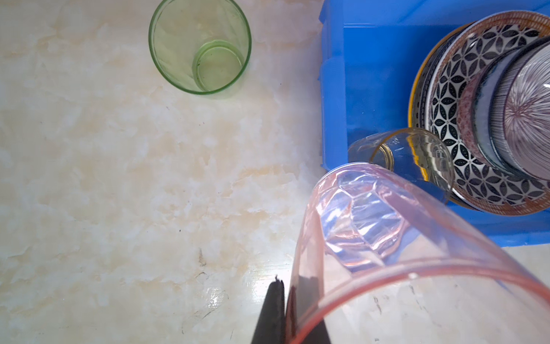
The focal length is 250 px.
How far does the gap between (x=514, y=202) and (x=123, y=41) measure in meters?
0.475

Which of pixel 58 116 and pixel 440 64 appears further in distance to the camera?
pixel 58 116

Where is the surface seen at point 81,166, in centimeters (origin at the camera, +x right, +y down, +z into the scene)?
(-22.4, -0.7, 30.0)

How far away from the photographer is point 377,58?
0.293m

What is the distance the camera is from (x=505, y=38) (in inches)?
10.10

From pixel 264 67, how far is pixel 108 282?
30.4 centimetres

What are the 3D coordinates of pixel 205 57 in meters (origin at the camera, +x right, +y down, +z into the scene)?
(-0.082, -0.127, 0.291)

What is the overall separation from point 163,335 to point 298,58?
0.357 meters

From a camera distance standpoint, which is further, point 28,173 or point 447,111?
point 28,173

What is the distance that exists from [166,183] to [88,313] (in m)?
0.172

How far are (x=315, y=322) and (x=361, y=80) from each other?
28.1 cm

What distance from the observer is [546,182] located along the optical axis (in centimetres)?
26.8

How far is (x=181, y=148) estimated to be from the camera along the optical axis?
0.989 ft

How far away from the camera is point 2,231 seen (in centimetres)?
30.4

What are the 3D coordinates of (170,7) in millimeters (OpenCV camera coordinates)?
(-86, -127, 202)

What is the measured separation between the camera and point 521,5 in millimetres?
247

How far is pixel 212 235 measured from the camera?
313 mm

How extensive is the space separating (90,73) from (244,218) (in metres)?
0.236

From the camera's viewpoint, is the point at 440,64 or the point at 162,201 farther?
the point at 162,201

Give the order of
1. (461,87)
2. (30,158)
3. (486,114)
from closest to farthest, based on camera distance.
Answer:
(486,114) < (461,87) < (30,158)

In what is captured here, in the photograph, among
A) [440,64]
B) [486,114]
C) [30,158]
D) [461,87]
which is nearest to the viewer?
[486,114]

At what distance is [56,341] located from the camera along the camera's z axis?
1.049ft

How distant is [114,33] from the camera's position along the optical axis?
0.939 feet
